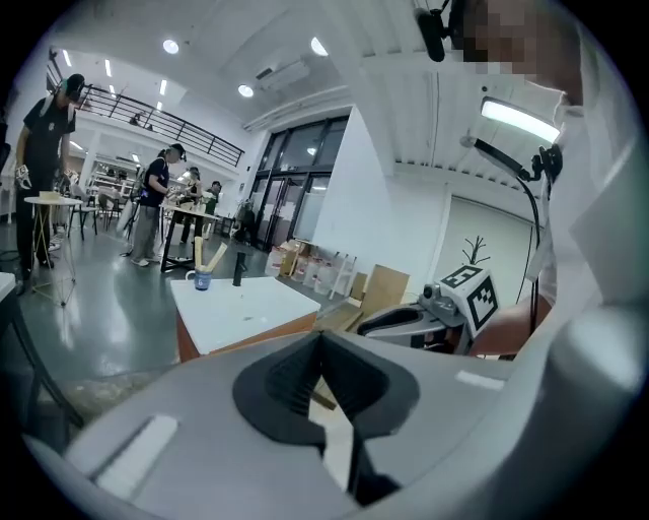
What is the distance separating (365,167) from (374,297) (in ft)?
8.42

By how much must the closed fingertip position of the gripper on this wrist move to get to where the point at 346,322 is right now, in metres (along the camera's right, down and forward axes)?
(0.333, 0.789, 1.805)

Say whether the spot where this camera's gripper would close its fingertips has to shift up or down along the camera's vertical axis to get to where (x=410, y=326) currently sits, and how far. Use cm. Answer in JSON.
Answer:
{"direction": "down", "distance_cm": 3.3}

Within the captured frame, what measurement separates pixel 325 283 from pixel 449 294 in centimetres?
234.0

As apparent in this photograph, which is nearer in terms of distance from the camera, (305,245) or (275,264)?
(275,264)

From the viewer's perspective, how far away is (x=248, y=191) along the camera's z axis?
201.52 inches

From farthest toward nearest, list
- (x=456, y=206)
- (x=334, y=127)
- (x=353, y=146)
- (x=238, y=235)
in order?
(x=238, y=235)
(x=334, y=127)
(x=353, y=146)
(x=456, y=206)

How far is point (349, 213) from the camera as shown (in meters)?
2.97

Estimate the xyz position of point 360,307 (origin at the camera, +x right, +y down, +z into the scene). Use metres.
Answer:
(0.728, 0.887, 2.667)

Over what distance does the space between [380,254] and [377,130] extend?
1935 millimetres

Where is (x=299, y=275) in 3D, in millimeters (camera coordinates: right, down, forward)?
(-384, 322, 2817)

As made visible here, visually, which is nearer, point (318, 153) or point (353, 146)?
point (353, 146)

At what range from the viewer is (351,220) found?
294.3 centimetres

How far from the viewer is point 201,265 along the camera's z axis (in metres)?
0.53

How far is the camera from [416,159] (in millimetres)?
2136

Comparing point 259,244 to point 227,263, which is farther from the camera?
point 259,244

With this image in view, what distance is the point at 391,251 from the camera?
2552 mm

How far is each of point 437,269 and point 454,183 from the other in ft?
5.05

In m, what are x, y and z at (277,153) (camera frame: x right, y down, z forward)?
(-1.494, -3.644, 4.654)

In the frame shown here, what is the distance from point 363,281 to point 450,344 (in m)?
2.67

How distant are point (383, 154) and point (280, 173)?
11.453 feet

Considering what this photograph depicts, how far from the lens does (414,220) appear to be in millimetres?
2373

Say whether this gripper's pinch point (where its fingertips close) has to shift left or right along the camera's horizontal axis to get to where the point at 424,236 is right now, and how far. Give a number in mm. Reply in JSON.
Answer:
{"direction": "right", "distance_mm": 1745}

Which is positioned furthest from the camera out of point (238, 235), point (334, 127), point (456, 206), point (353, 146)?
point (238, 235)

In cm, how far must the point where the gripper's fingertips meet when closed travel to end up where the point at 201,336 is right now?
44.6

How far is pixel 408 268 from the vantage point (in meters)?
2.40

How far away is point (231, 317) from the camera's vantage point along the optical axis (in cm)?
48.7
